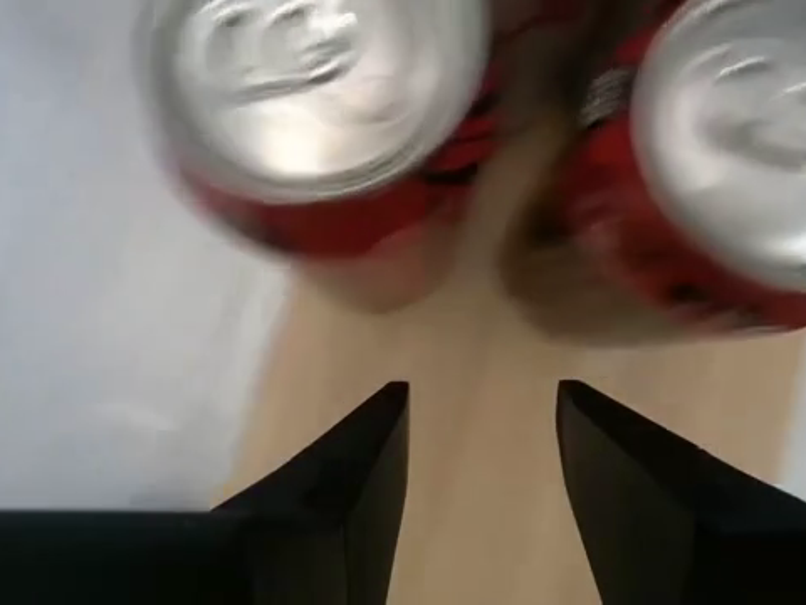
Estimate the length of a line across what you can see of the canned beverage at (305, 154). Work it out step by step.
Real size ~ 5.2 cm
Edge pixels: (170, 154), (487, 154)
Apparent size = 487 - 170 = 317 px
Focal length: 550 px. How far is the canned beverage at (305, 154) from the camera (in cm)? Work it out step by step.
Distance = focal length * real size / apparent size = 550 * 5.2 / 317 = 9.0 cm
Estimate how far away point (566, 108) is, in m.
0.212
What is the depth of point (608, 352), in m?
0.203
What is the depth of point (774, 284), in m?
0.085
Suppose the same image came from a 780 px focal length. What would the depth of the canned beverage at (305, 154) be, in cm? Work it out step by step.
Distance = focal length * real size / apparent size = 780 * 5.2 / 317 = 12.8 cm
